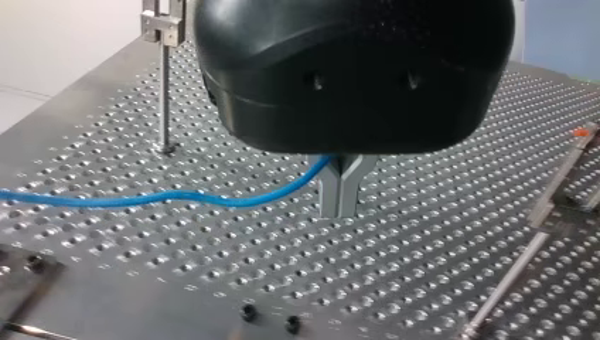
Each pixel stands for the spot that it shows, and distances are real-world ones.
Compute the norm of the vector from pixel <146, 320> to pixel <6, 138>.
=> Around 23.0 centimeters.
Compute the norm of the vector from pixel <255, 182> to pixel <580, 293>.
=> Around 29.4 centimeters.
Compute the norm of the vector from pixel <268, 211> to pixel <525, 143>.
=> Around 37.3 centimeters.
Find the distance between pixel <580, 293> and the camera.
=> Approximately 36.1 centimeters.
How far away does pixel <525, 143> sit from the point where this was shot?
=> Roughly 55.3 centimeters from the viewpoint.
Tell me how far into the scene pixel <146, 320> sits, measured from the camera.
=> It's roughly 26.7 centimeters from the lens.
